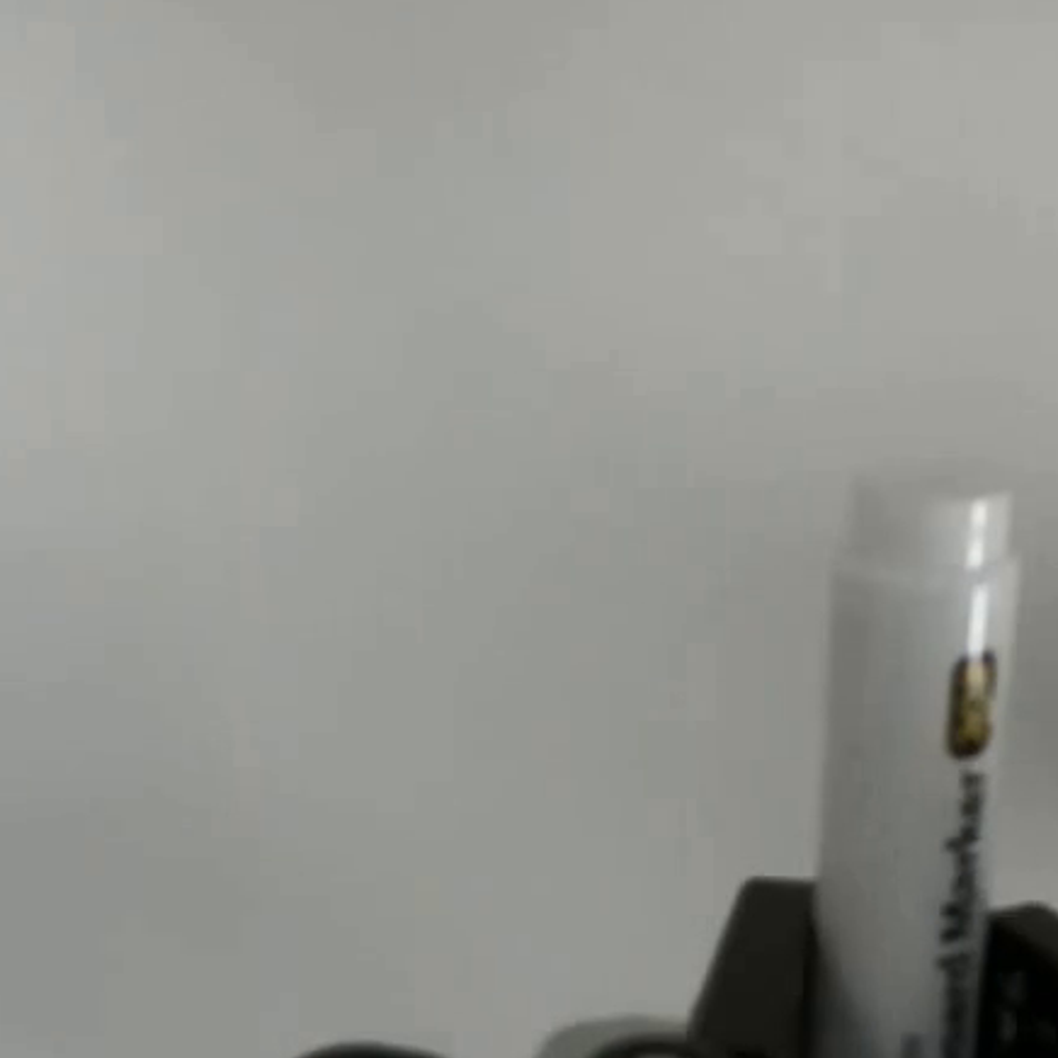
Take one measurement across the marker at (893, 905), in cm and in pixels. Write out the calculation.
True size: about 1.4 cm
Edges: (817, 899), (986, 914)
Size in pixels = sqrt((986 - 817)^2 + (914 - 899)^2) = 170 px
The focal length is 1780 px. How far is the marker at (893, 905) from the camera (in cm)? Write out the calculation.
Depth = focal length * true size / size in pixels = 1780 * 1.4 / 170 = 14.7 cm
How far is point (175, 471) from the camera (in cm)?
29.2
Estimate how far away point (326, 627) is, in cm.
29.2
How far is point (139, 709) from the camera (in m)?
0.297
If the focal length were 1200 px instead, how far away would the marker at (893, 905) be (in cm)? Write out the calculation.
Depth = focal length * true size / size in pixels = 1200 * 1.4 / 170 = 9.9 cm
